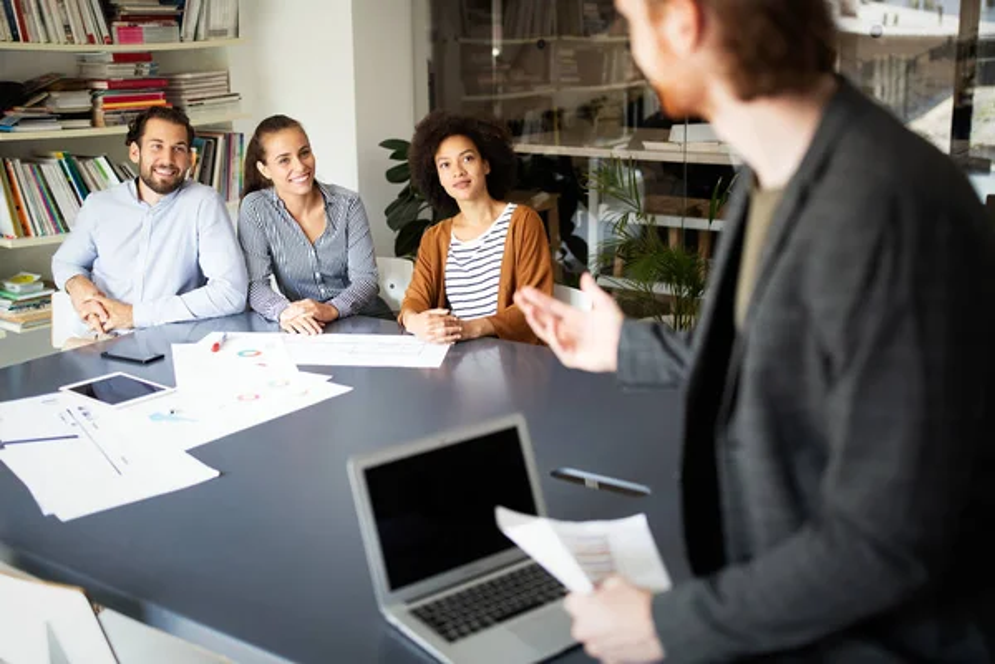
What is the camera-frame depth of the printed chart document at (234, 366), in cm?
270.3
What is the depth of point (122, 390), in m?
2.51
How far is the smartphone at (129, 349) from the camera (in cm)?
281.1
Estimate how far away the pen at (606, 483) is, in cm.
190.2
